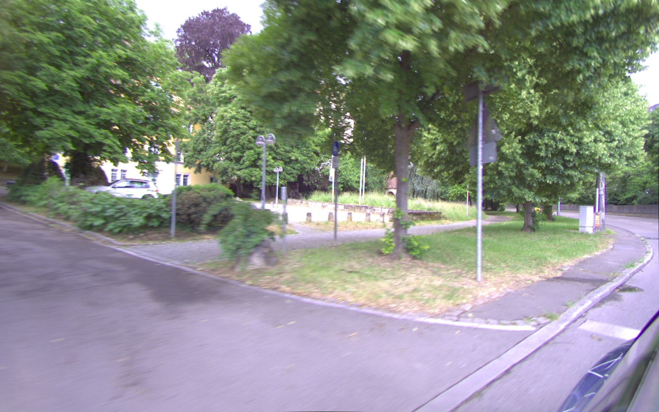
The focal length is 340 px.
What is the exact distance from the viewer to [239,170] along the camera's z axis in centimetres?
3596

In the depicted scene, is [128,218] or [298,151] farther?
[298,151]

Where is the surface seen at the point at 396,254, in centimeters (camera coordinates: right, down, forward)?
(156, 110, 738)

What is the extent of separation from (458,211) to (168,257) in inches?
995

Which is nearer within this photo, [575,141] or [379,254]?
[379,254]

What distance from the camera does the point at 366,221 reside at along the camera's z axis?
1837 centimetres

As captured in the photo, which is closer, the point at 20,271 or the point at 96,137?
the point at 20,271

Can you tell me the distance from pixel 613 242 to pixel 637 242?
3.73 ft

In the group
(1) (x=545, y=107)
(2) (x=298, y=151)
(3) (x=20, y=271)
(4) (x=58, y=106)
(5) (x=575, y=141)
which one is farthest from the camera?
(2) (x=298, y=151)

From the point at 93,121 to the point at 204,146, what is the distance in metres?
22.6

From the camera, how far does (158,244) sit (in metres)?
9.00

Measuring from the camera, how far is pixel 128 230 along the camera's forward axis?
390 inches

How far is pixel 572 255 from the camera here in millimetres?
8715

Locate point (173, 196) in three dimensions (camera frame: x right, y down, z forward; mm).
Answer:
(-4762, -174, 10739)

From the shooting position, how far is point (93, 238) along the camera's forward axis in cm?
936

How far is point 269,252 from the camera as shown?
7826 mm

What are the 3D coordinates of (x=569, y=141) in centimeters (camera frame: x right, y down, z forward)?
(825, -196, 1151)

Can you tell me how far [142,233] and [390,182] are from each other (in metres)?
46.8

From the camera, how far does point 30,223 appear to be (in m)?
11.2

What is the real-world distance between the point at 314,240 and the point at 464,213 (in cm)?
2156

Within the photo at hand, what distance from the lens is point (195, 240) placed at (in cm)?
967

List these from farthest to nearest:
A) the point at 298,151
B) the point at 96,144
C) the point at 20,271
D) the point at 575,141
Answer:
1. the point at 298,151
2. the point at 96,144
3. the point at 575,141
4. the point at 20,271

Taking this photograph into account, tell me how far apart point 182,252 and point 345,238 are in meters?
5.49
